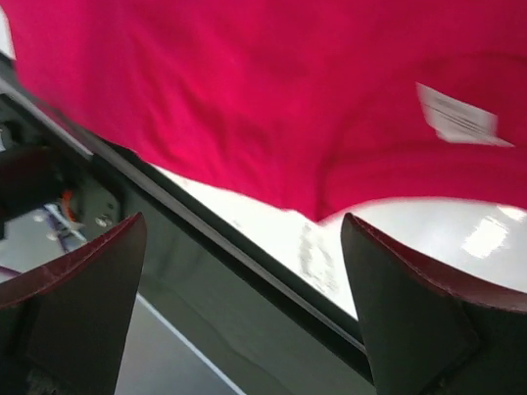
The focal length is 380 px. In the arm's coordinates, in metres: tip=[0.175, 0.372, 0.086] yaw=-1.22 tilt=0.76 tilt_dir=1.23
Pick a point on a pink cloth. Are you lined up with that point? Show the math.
Pink cloth: pixel (257, 63)
Going straight down, the gripper lands at: (322, 167)
Error right in the image ≈ -0.040 m
Error up in the image ≈ 0.050 m
Image right, in the arm's axes = (cos(yaw), sin(yaw)) = (cos(-1.22), sin(-1.22)) = (0.344, -0.939)
Image up, in the arm's axes = (-sin(yaw), cos(yaw)) = (0.939, 0.344)
Move = error right × image right + error up × image up = -0.040 × (0.344, -0.939) + 0.050 × (0.939, 0.344) = (0.033, 0.055) m
Target = tip + move = (0.175, 0.372) + (0.033, 0.055) = (0.208, 0.427) m
Distance to move = √(0.033² + 0.055²) = 0.064 m
Lined up (within 0.02 m)? 0.064 ≥ 0.02, so no
